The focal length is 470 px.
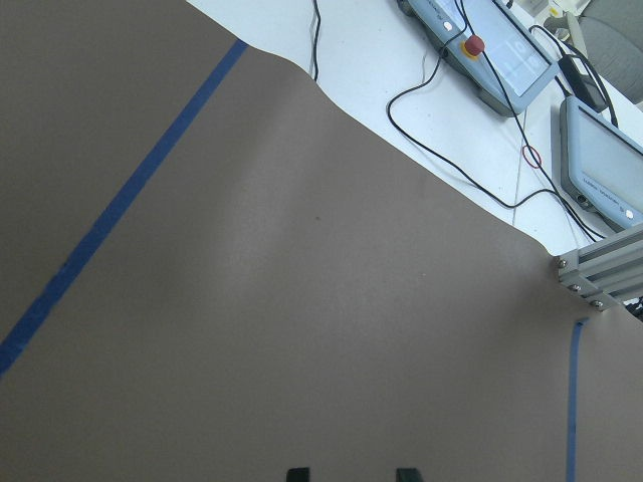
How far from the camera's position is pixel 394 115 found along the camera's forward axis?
2.027ft

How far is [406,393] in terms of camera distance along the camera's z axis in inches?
13.13

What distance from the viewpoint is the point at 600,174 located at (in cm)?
76.9

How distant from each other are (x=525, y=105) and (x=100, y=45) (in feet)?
2.08

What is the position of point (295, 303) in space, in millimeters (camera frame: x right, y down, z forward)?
(-18, 41, 319)

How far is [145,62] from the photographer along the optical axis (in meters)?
0.34

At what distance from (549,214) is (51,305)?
0.66 metres

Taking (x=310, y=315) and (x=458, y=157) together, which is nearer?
(x=310, y=315)

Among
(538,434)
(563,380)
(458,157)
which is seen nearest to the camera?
(538,434)

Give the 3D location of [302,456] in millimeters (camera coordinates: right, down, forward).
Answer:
(-11, 128, 281)

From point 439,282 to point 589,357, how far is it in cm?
18.2

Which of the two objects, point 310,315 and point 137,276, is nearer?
point 137,276

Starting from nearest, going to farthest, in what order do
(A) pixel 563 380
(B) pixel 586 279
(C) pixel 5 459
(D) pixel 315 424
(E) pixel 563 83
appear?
1. (C) pixel 5 459
2. (D) pixel 315 424
3. (A) pixel 563 380
4. (B) pixel 586 279
5. (E) pixel 563 83

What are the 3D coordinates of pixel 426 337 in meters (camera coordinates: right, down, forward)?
(0.081, 0.073, 0.361)

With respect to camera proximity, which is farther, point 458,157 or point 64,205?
point 458,157

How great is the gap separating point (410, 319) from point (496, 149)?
0.44 m

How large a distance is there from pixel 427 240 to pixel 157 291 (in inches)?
9.00

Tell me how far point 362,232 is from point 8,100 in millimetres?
252

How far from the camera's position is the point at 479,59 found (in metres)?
0.71

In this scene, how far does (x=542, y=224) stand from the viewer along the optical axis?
0.68 m

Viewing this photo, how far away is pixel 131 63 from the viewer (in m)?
0.33

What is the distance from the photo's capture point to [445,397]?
1.142 ft

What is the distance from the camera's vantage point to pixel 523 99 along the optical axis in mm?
739
